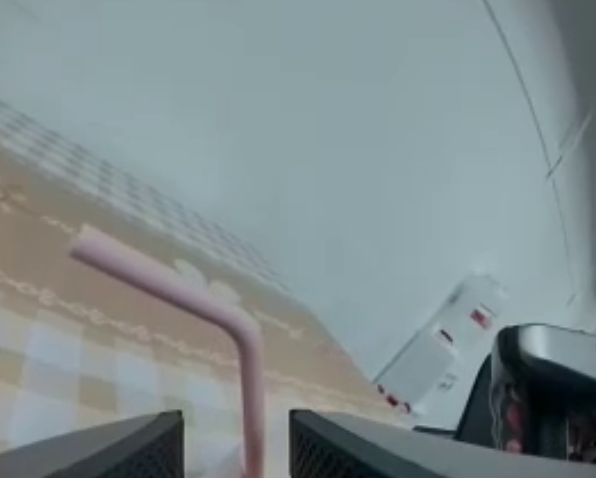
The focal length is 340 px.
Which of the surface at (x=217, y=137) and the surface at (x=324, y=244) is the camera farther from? Looking at the surface at (x=217, y=137) and the surface at (x=324, y=244), the one further back is the surface at (x=324, y=244).
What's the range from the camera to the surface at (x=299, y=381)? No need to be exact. The z-distance from the camera to the surface at (x=299, y=381) is 42 cm.
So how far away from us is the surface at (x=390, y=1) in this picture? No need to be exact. From where the picture was taken, the surface at (x=390, y=1) is about 88 cm away.
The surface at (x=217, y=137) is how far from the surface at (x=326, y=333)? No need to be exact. Measured point to point, the surface at (x=326, y=333) and the surface at (x=217, y=137) are 54 cm apart.
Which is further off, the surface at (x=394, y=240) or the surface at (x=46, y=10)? Between the surface at (x=394, y=240) and the surface at (x=46, y=10), the object deeper in the scene is the surface at (x=394, y=240).
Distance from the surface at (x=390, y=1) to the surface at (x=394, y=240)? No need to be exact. The actual distance between the surface at (x=394, y=240) and the surface at (x=390, y=1) is close to 85 cm.
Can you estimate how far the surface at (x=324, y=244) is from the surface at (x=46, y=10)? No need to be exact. The 3D distance between the surface at (x=46, y=10) and the surface at (x=324, y=244) comes to 103 cm.
